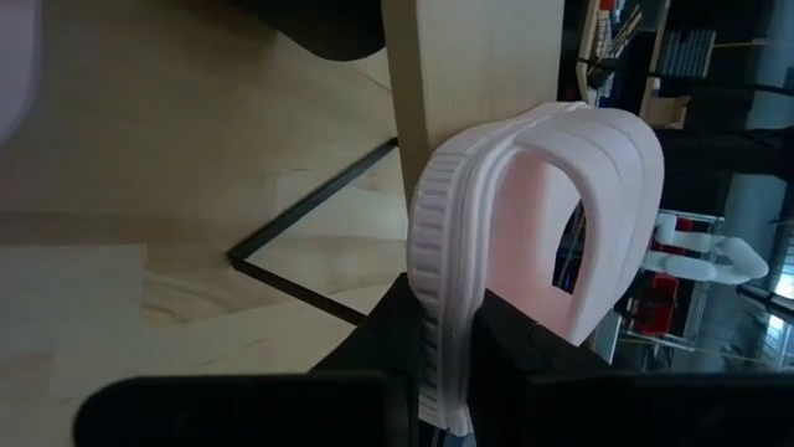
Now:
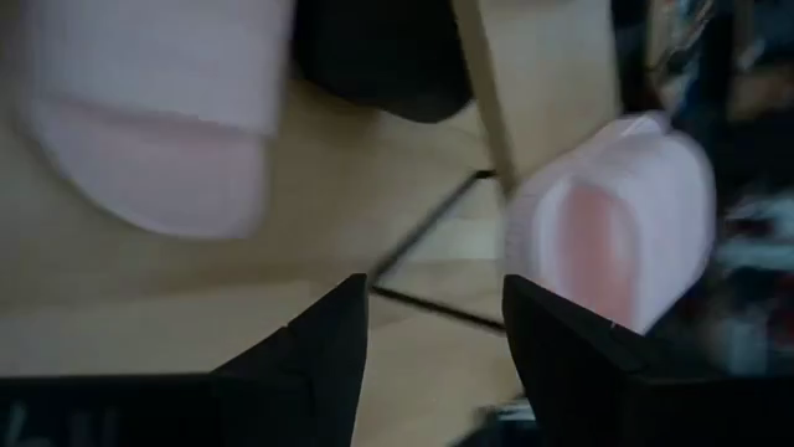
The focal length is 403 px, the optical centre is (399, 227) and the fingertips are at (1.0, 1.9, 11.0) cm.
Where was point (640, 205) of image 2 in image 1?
[599, 179]
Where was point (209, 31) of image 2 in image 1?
out of view
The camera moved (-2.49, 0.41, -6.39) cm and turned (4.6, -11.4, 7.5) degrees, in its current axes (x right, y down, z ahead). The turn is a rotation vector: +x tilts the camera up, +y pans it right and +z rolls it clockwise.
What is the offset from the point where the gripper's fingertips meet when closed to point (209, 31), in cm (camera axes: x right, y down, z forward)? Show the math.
Same point in image 1: out of view, so can't triangulate
Estimated depth ≈ 17.3 cm
Right of the camera ≈ -8.3 cm
Down from the camera ≈ -8.5 cm
Offset = (right, down, depth) − fingertips = (-8.3, -8.5, 17.3) − (1.0, 1.9, 11.0) = (-9.3, -10.4, 6.3) cm
Would the fingertips close on that exact spot? no
